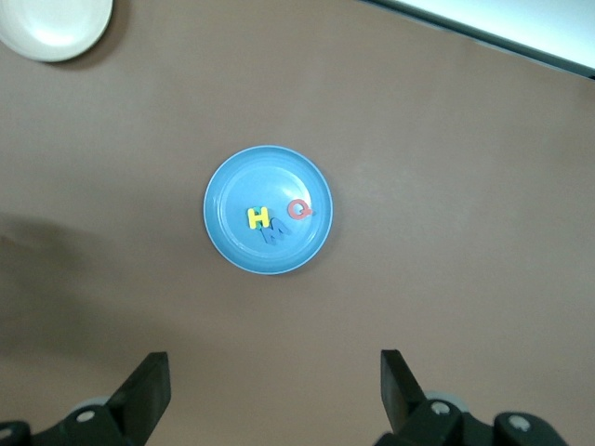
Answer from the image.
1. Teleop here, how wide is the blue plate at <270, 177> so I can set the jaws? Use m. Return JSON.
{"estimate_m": 0.197}
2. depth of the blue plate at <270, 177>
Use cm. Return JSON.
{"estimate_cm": 56.5}
